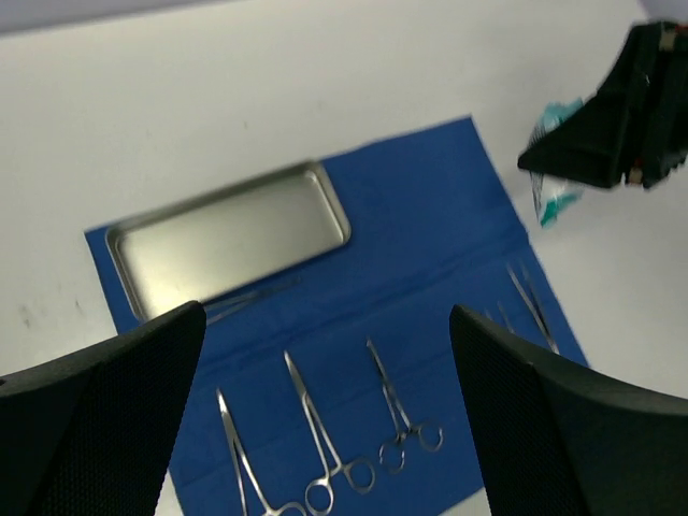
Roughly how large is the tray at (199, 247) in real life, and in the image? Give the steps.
Physical size ~ 21.3 cm
Opposite edges: (120, 275), (339, 204)
Size in pixels = sqrt((339 - 120)**2 + (275 - 204)**2) = 230 px
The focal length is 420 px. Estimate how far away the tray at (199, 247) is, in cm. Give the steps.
Depth = focal length * physical size / size in pixels = 420 * 21.3 / 230 = 38.9 cm
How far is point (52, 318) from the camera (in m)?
0.348
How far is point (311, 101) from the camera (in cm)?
44.7
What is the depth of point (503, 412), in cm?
9.9
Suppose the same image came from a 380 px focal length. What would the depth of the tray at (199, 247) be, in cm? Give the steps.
Depth = focal length * physical size / size in pixels = 380 * 21.3 / 230 = 35.2 cm
